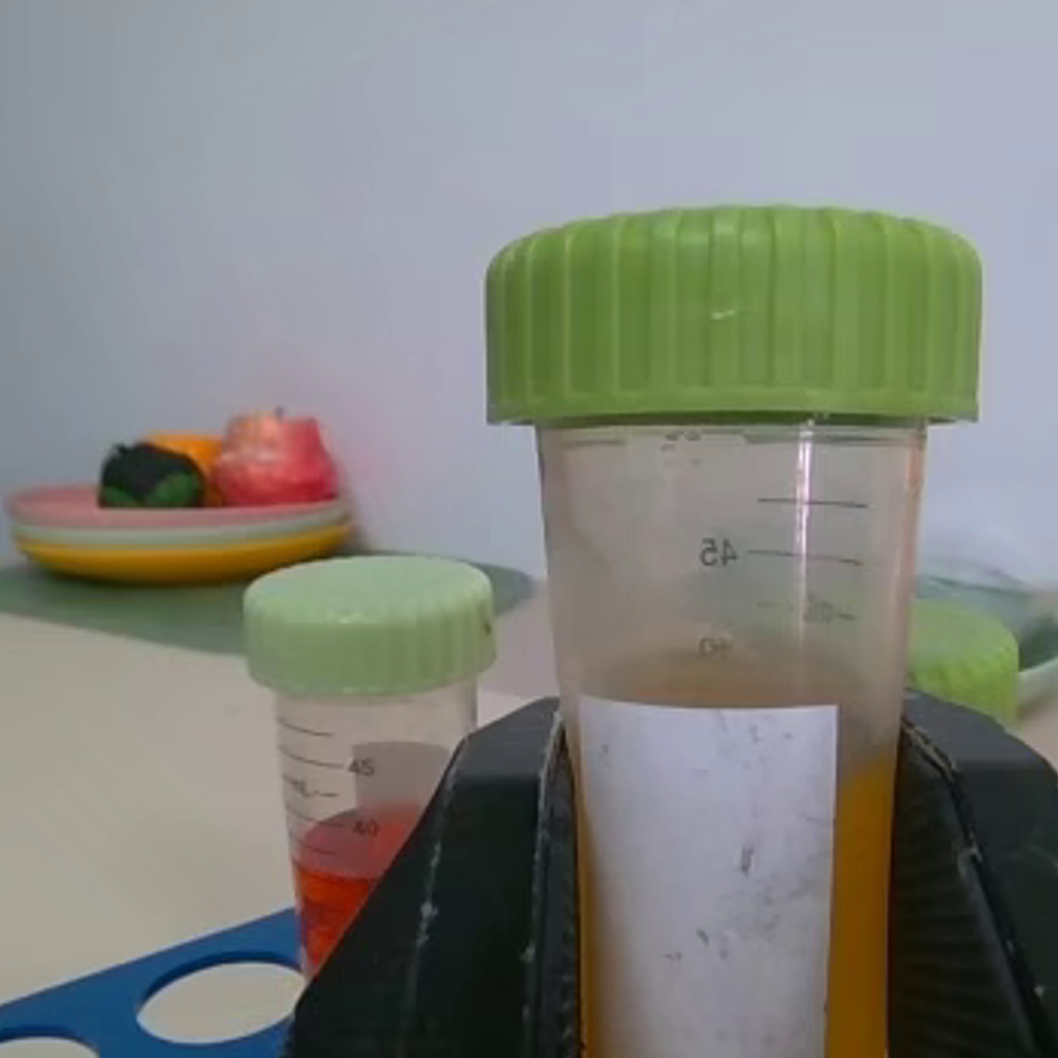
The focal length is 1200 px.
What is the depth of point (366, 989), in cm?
6.5
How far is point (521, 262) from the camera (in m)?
0.076
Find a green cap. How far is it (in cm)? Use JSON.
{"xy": [728, 308], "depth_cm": 7.1}
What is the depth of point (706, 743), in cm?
7.7
